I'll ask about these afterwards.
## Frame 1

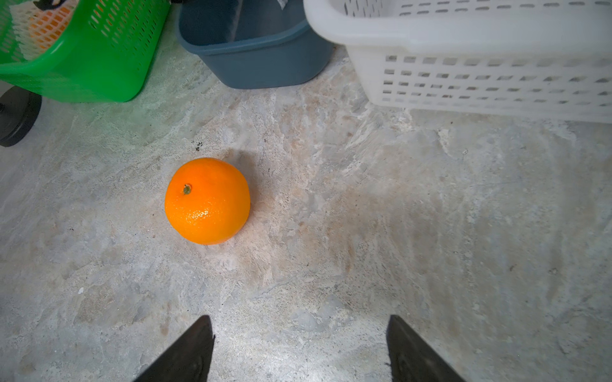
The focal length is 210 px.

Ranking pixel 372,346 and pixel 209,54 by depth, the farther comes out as pixel 209,54.
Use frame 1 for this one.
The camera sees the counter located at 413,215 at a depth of 178 millimetres.
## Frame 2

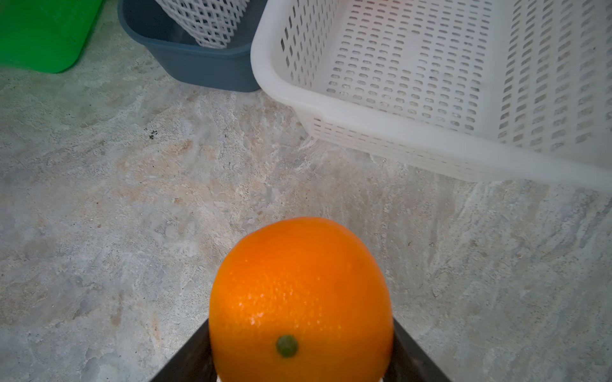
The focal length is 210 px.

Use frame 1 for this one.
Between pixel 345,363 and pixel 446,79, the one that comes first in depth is pixel 446,79.
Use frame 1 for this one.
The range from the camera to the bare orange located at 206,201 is 179 millimetres.
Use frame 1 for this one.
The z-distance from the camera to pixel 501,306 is 149 millimetres.
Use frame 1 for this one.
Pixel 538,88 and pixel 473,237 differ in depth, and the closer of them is pixel 538,88.
